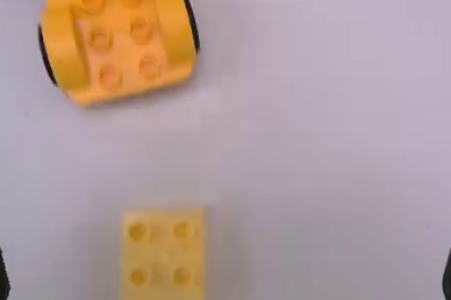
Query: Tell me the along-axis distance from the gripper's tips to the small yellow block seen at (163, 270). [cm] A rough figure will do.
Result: 5 centimetres
